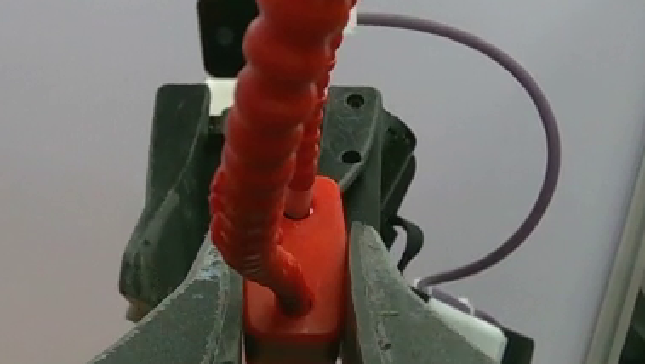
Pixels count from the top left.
The camera depth at the spot at (106,249) is 33.5 inches.
Straight-line distance, the spot at (613,244) to the spot at (433,213): 7.7 inches.
Going straight from the spot at (106,249) to the spot at (387,318) covers 31.5 inches.
Straight-line distance, the spot at (325,143) to the spot at (623,28): 23.5 inches.
The camera depth at the spot at (387,318) is 3.8 inches.
The range from the camera to the spot at (613,244) is 31.5 inches.
The spot at (623,28) appears at a camera distance of 30.2 inches.
The camera sees the spot at (325,143) at a depth of 11.0 inches.
